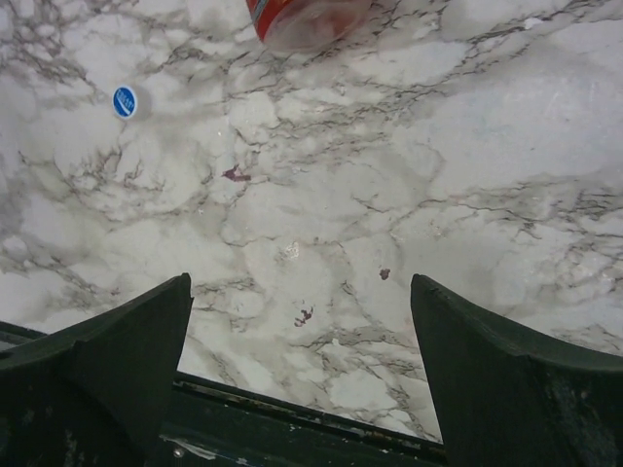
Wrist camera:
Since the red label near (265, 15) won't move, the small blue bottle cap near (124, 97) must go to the right in the image to meet it.
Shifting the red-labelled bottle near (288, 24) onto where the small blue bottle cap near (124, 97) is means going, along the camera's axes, 150 mm to the left, 4 mm down and 105 mm forward.
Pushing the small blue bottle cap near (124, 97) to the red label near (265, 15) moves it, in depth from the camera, closer
